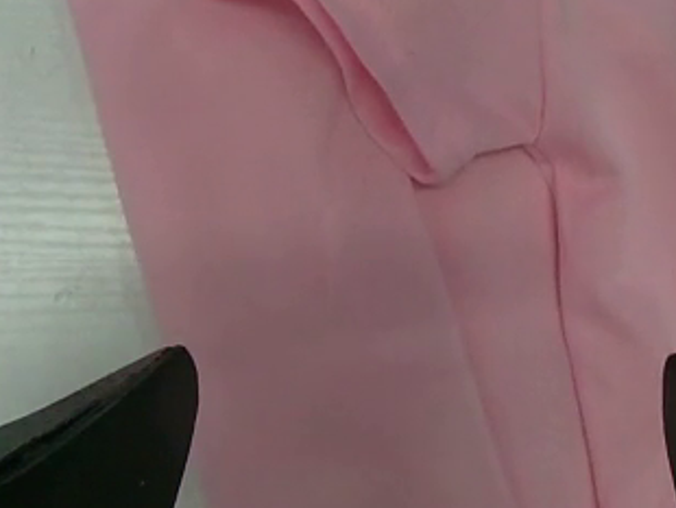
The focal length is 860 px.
Please tell me the depth of pixel 208,454 as seen from the camera. Tell me briefly. About 269 mm.
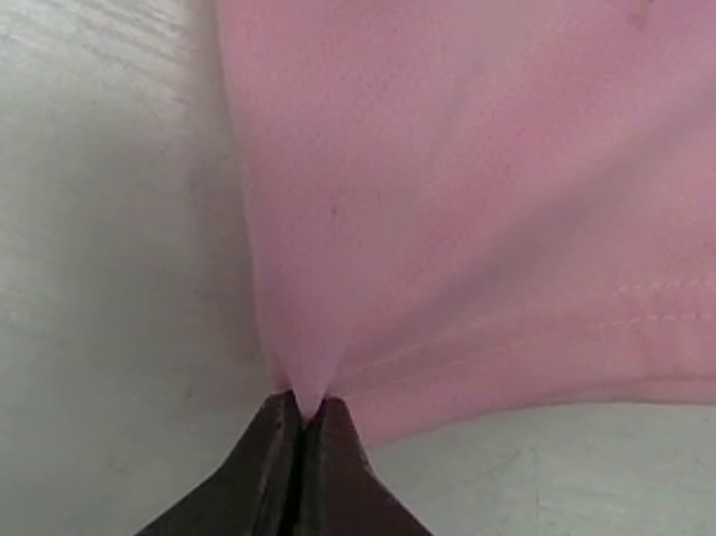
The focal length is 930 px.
Please tell me the depth of pixel 194,161 as seen from the camera. Tell me briefly. About 161 mm.
